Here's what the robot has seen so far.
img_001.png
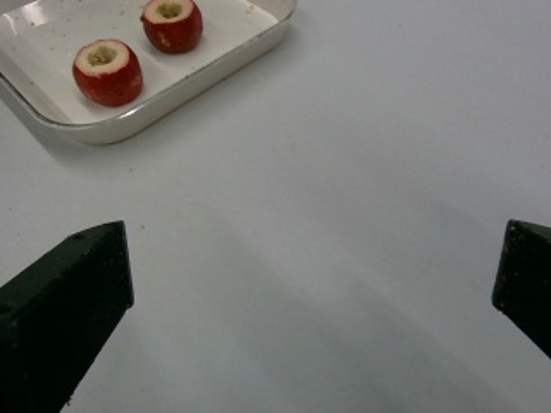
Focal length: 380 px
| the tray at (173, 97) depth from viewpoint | 17.0 centimeters |
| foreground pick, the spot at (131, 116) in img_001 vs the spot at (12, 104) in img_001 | The spot at (131, 116) in img_001 |
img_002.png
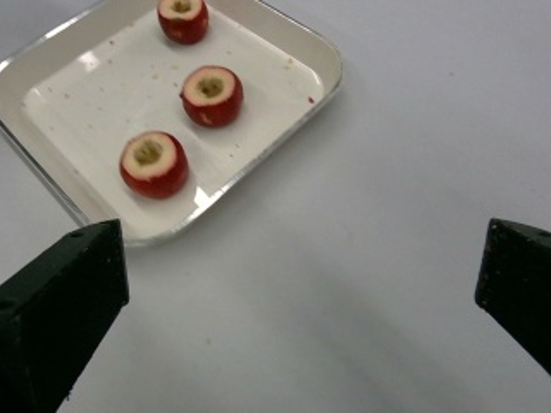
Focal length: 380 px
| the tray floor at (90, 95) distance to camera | 20.7 centimeters |
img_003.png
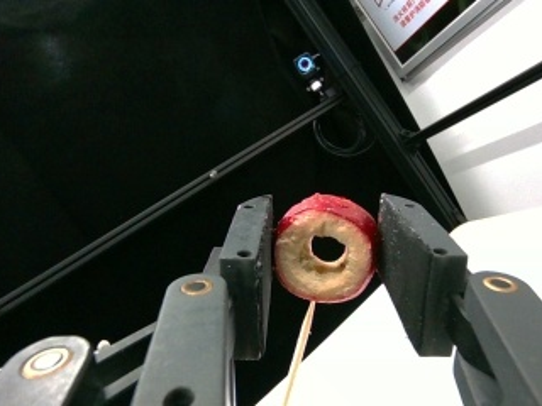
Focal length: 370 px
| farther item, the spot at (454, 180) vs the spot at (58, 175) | The spot at (454, 180) |
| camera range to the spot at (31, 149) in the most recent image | 124.2 centimeters |
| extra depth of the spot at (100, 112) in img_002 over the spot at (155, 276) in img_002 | 3.9 centimeters |
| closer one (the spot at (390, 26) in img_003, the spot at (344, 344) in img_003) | The spot at (344, 344) in img_003 |
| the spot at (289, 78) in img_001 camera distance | 19.8 centimeters |
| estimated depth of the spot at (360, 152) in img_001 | 17.1 centimeters |
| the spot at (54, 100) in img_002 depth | 20.7 centimeters |
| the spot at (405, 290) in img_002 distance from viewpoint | 15.7 centimeters |
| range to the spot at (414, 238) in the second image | 16.7 centimeters |
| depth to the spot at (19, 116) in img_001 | 18.2 centimeters |
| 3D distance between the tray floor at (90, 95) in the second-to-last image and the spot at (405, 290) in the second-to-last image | 19.3 centimeters |
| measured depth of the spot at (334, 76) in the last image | 160.1 centimeters |
